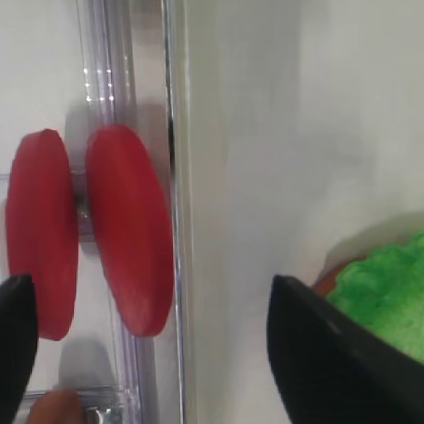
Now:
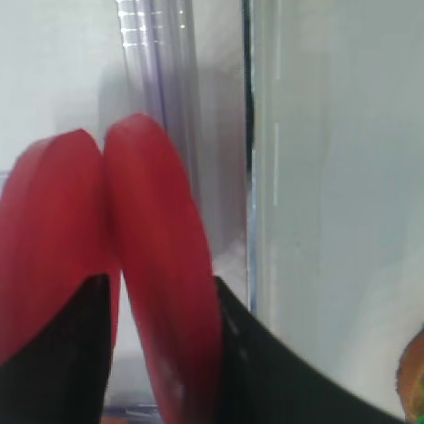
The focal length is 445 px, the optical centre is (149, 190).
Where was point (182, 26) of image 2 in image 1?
[126, 72]
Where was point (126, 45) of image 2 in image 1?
[87, 85]
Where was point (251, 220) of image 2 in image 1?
[175, 214]
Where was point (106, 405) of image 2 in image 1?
[56, 389]
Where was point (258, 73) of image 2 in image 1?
[177, 107]
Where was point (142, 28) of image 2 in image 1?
[99, 71]
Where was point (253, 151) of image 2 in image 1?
[174, 161]
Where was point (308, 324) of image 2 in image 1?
[219, 300]
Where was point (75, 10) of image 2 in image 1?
[53, 59]
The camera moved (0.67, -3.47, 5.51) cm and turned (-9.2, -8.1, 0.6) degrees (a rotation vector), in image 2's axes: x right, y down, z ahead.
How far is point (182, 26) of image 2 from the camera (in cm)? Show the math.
Same point in image 1: (126, 72)
Lens distortion: small
With the camera's turn undone = (126, 72) rotated by (9.2, 8.1, -0.6) degrees = (188, -9)
Disparity in y = -9 − 26 = -35 px
Pixels from centre = -9 − 190 = -199 px
Depth = (focal length × move down − pixels from centre × move ahead) / disparity = (445 × (-3.47) − (-199) × 5.51) / (-35) = (-1544.15 − (-1096.49)) / (-35) = -447.66 / (-35) = 12.8 cm
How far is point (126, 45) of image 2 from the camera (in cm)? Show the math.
Same point in image 1: (87, 85)
Lens distortion: small
With the camera's turn undone = (87, 85) rotated by (9.2, 8.1, -0.6) degrees = (147, 8)
Disparity in y = 8 − 45 = -37 px
Pixels from centre = 8 − 190 = -182 px
Depth = (focal length × move down − pixels from centre × move ahead) / disparity = (445 × (-3.47) − (-182) × 5.51) / (-37) = (-1544.15 − (-1002.82)) / (-37) = -541.33 / (-37) = 14.6 cm
